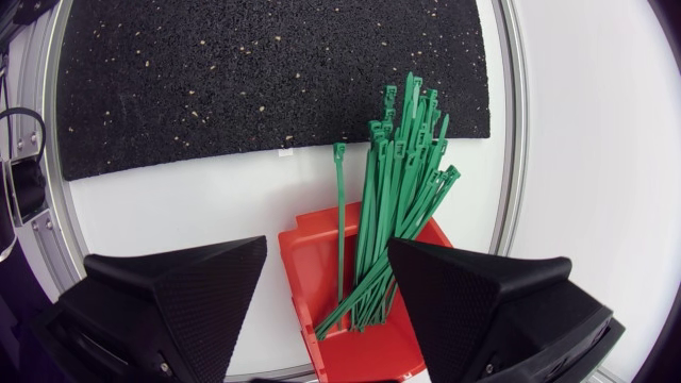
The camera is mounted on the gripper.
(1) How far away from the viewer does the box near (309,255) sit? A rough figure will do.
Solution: roughly 27 cm
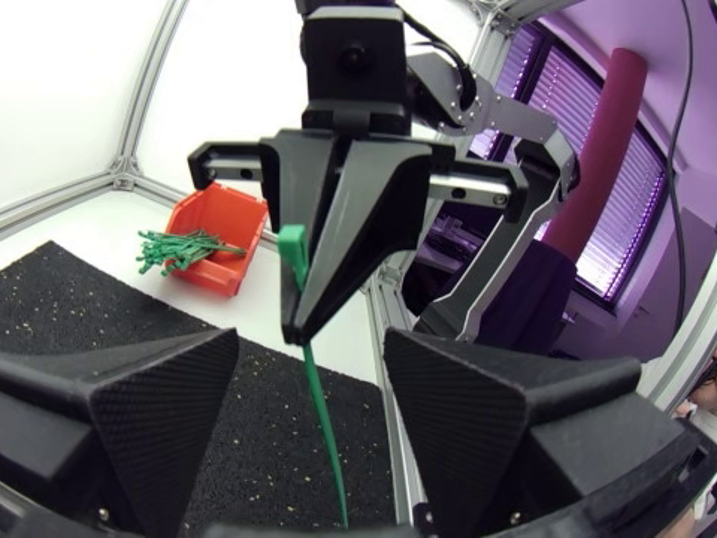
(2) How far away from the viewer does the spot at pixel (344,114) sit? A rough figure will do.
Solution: roughly 14 cm
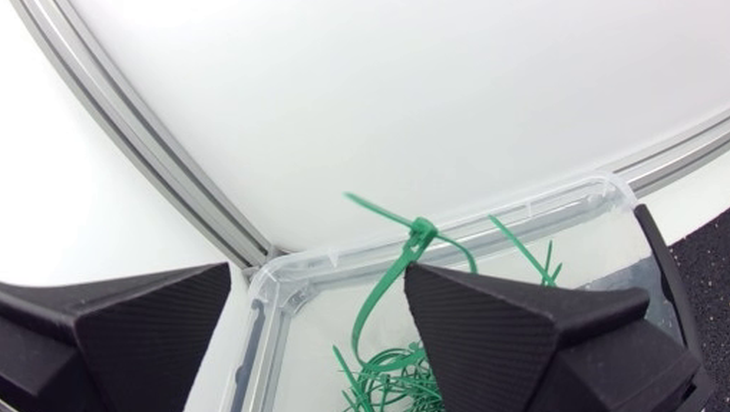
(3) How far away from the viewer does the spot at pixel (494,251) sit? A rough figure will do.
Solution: roughly 37 cm
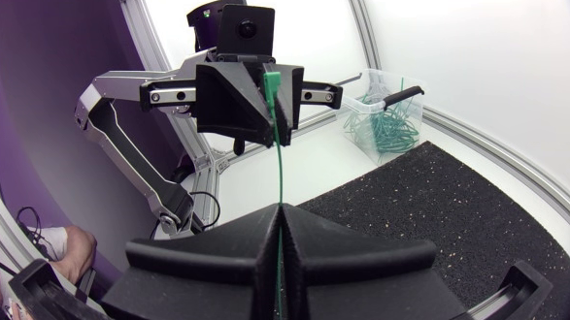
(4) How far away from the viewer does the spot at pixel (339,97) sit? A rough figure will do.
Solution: roughly 18 cm
